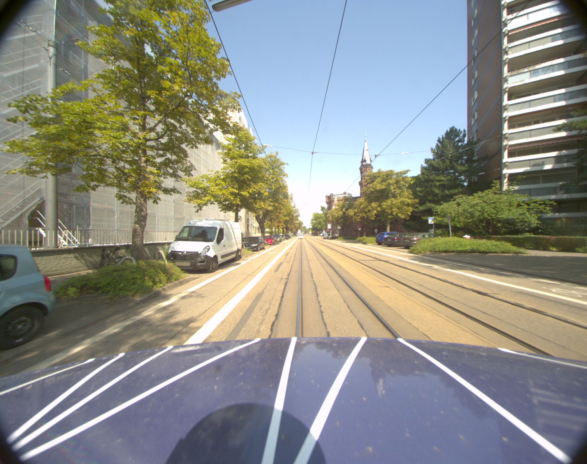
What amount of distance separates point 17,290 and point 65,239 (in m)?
6.60

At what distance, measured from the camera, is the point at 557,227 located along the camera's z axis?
1682cm

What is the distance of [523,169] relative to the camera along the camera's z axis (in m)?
19.5

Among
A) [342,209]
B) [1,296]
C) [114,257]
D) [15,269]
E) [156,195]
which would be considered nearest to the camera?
[1,296]

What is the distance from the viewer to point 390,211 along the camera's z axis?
2619 centimetres

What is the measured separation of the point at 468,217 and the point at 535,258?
8068mm

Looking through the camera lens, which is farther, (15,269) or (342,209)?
(342,209)

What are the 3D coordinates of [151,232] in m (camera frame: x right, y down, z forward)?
(-15.69, -0.22, 22.61)

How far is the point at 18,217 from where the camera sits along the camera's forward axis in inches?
449

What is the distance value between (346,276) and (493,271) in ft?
22.3

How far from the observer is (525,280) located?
25.3ft

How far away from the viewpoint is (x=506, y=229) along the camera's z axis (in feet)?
60.5

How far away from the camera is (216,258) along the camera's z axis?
9452mm

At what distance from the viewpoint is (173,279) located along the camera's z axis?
688cm

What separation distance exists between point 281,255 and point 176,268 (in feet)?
27.6

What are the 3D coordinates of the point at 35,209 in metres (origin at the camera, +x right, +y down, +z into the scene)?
(-15.41, -1.46, 12.27)

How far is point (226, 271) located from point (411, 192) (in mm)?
27992

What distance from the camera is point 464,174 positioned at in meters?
24.3

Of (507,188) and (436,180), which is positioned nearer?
(507,188)

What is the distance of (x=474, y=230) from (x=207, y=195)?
24.4 m

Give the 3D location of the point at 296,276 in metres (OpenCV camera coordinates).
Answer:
(0.07, 1.82, 8.82)

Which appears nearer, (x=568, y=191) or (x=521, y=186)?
(x=568, y=191)

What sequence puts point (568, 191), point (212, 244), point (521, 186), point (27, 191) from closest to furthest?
1. point (212, 244)
2. point (27, 191)
3. point (568, 191)
4. point (521, 186)
